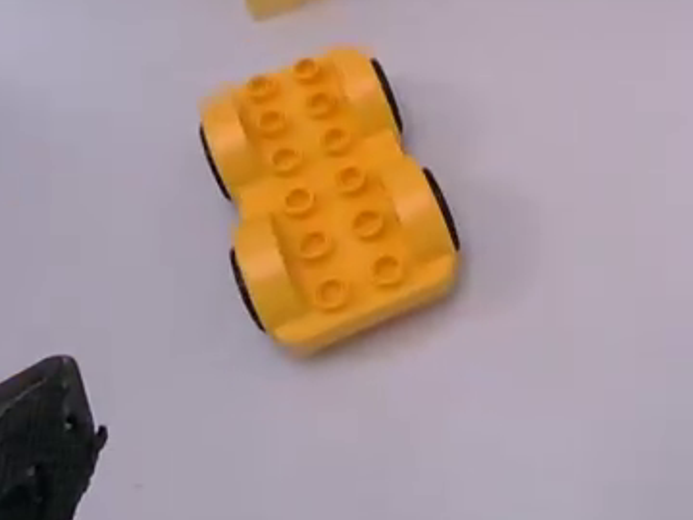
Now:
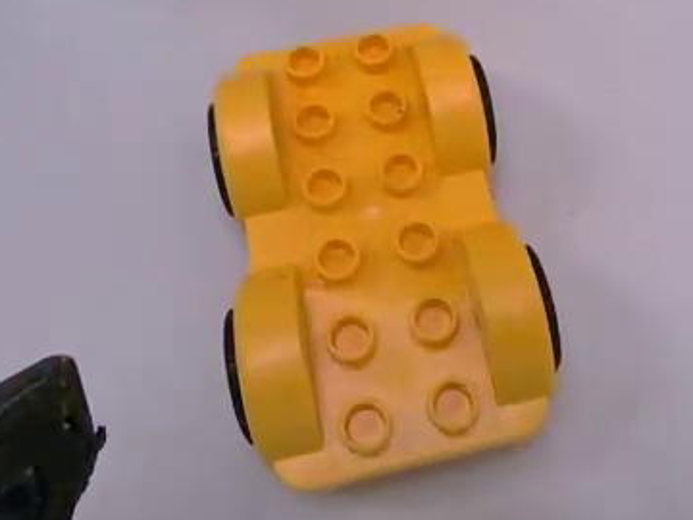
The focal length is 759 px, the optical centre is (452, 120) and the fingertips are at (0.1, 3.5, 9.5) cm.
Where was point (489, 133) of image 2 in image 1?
[391, 105]
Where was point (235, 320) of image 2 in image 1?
[236, 252]
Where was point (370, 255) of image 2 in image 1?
[320, 194]
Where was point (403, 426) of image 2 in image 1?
[356, 289]
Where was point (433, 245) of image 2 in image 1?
[360, 180]
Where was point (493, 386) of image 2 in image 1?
[412, 254]
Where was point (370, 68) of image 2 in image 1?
[305, 81]
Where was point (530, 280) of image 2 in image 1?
[425, 186]
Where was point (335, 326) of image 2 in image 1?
[303, 241]
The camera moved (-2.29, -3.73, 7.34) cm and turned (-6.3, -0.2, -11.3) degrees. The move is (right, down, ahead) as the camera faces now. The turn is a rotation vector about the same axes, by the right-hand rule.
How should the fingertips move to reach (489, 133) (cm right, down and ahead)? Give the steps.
Match in image 1: (391, 105)
Lens distortion: small
Corrected for the turn = (391, 105) rotated by (6.3, 0.2, 11.3) degrees = (406, 10)
Disparity in y = 10 − 133 = -123 px
Pixels from centre = 10 − 120 = -110 px
Depth = (focal length × move down − pixels from centre × move ahead) ÷ disparity = (759 × (-3.73) − (-110) × 7.34) ÷ (-123) = (-2831.07 − (-807.4)) ÷ (-123) = -2023.67 ÷ (-123) = 16.5 cm
Right of the camera = (x − centre x) × depth ÷ focal length = (489 − 452) × 16.5 ÷ 759 = 0.8 cm
Down from the camera = (y − centre y) × depth ÷ focal length = (133 − 120) × 16.5 ÷ 759 = 0.3 cm
From the fingertips = (right, down, depth) − fingertips = (0.8, 0.3, 16.5) − (0.1, 3.5, 9.5) = (0.7, -3.2, 7.0) cm
If I closed now, would that point be between the fingertips? no
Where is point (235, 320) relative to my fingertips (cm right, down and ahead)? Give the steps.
Match in image 1: (236, 252)
Lens distortion: small
Corrected for the turn = (236, 252) rotated by (6.3, 0.2, 11.3) degrees = (228, 124)
Disparity in y = 124 − 320 = -196 px
Pixels from centre = 124 − 120 = 4 px
Depth = (focal length × move down − pixels from centre × move ahead) ÷ disparity = (759 × (-3.73) − 4 × 7.34) ÷ (-196) = (-2831.07 − 29.36) ÷ (-196) = -2860.43 ÷ (-196) = 14.6 cm
Right of the camera = (x − centre x) × depth ÷ focal length = (235 − 452) × 14.6 ÷ 759 = -4.2 cm
Down from the camera = (y − centre y) × depth ÷ focal length = (320 − 120) × 14.6 ÷ 759 = 3.8 cm
From the fingertips = (right, down, depth) − fingertips = (-4.2, 3.8, 14.6) − (0.1, 3.5, 9.5) = (-4.3, 0.3, 5.1) cm
If I closed now, would that point be between the fingertips? no
